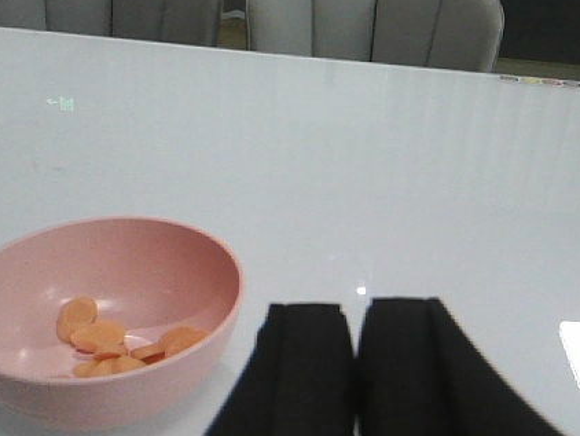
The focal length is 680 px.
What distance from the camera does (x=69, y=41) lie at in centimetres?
90.2

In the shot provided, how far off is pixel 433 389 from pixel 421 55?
123.1cm

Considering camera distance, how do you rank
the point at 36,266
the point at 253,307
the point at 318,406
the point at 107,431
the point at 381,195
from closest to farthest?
1. the point at 318,406
2. the point at 107,431
3. the point at 36,266
4. the point at 253,307
5. the point at 381,195

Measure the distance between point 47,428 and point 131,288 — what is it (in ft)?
0.29

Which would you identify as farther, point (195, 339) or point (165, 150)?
point (165, 150)

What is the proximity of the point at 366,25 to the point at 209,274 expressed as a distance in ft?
3.27

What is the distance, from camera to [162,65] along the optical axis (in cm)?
83.8

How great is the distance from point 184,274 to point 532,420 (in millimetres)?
331

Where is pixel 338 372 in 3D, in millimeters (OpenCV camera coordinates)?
(7, 22, 100)

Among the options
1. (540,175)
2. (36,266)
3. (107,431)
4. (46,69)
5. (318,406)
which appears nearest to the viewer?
(318,406)

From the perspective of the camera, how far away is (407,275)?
0.47 metres

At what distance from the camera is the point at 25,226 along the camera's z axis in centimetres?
50.1

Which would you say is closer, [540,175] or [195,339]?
[195,339]

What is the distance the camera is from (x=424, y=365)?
0.10 metres

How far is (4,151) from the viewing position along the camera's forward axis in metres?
0.60

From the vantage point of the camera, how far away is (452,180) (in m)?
0.60

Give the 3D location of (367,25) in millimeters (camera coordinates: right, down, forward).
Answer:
(150, -373, 1286)

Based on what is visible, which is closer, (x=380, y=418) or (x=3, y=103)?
(x=380, y=418)

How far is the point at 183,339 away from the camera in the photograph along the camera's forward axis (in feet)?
1.26

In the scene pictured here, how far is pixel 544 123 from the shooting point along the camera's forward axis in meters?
0.74

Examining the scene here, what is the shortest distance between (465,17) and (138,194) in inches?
33.09

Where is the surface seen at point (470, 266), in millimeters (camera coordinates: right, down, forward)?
(130, 35, 482)
